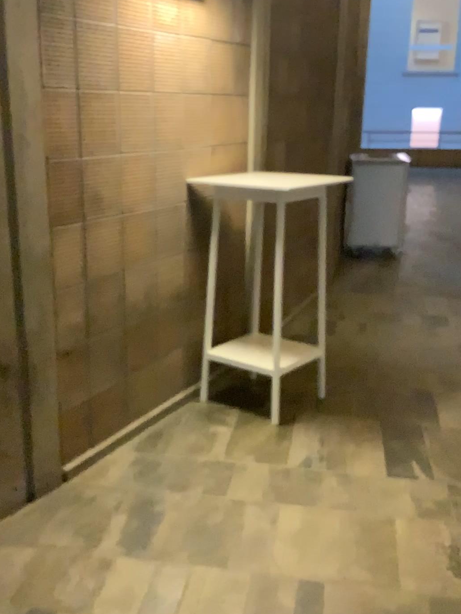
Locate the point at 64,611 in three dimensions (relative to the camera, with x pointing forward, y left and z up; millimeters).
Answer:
(2194, 514, -944)

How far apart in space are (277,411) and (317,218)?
0.98m

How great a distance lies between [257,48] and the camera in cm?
410

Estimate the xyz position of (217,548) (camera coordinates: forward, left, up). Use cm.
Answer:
(254, 5, -86)

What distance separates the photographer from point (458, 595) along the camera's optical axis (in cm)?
232

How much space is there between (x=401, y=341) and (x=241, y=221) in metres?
1.43

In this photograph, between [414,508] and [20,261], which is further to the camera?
[414,508]

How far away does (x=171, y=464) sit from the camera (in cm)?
311

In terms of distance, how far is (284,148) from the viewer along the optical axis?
14.9 ft

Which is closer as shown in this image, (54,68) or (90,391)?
(54,68)

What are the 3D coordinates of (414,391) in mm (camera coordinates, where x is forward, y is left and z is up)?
(3973, -1014, -467)

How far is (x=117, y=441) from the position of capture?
324 centimetres

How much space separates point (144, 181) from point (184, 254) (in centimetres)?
54

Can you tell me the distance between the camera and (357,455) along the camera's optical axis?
3240 millimetres

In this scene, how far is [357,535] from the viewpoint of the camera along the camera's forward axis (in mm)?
2631

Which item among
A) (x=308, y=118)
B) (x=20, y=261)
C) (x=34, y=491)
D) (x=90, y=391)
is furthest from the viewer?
(x=308, y=118)

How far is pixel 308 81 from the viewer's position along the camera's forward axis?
4809 mm

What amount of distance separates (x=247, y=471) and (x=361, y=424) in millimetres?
755

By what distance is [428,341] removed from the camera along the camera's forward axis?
4.75m

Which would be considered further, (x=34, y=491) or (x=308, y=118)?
(x=308, y=118)

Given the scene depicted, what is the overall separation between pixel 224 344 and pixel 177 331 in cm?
29

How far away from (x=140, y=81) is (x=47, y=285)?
990 millimetres

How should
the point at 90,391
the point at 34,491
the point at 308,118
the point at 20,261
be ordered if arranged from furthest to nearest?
the point at 308,118, the point at 90,391, the point at 34,491, the point at 20,261
